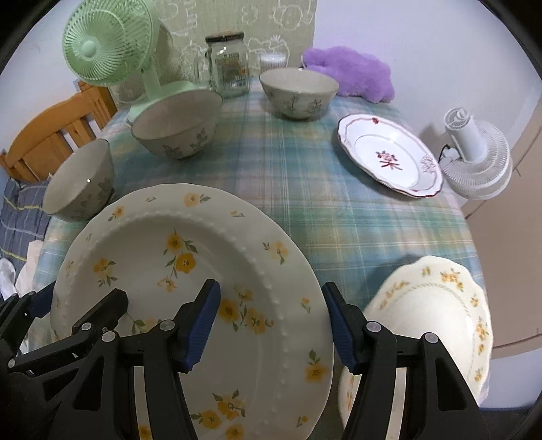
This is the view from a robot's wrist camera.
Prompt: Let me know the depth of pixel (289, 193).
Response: It's about 23cm away.

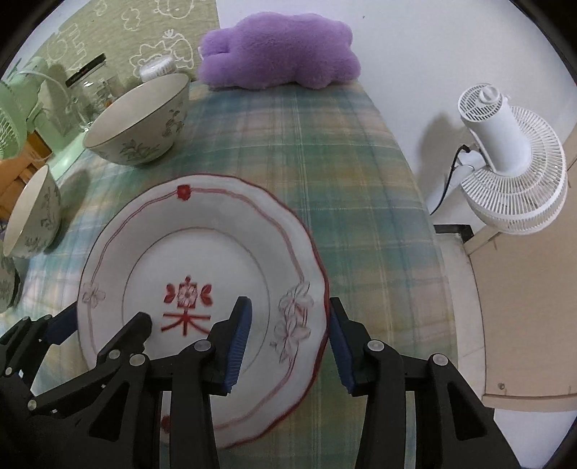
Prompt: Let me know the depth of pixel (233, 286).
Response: It's about 13cm away.

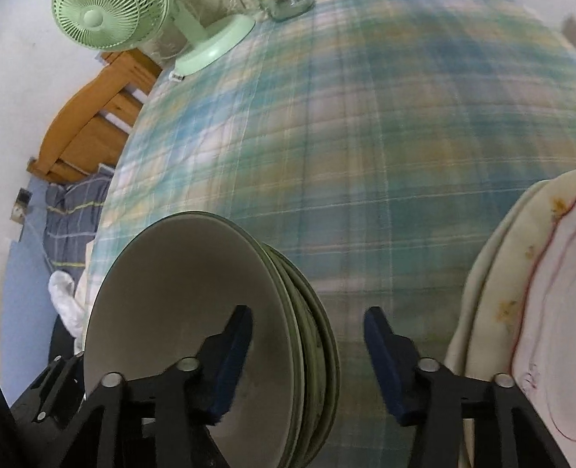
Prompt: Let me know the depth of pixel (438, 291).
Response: It's about 14cm away.

